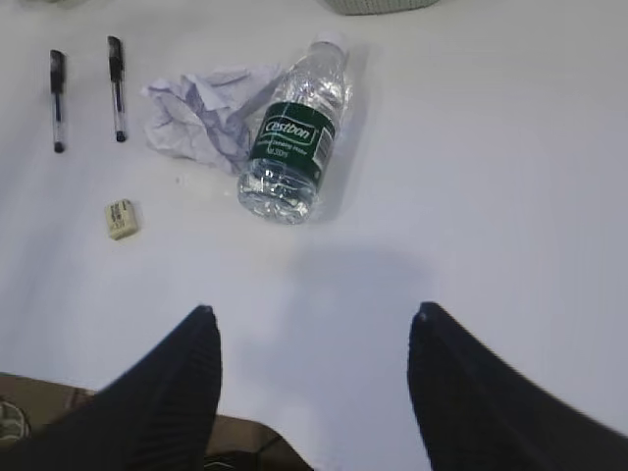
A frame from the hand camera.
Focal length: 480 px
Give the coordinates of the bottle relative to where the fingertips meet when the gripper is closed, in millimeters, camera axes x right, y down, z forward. (-25, -51, 233)
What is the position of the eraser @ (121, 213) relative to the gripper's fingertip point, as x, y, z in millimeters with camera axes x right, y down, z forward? (-170, -28, 306)
